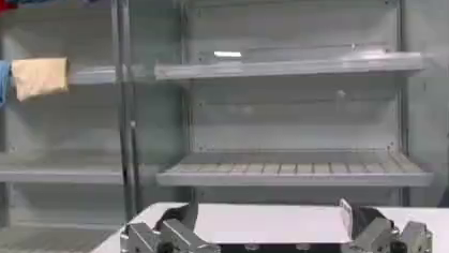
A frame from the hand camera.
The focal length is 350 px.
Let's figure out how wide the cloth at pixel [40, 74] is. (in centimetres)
about 12.8 centimetres

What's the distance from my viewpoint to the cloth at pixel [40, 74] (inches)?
about 49.2 inches

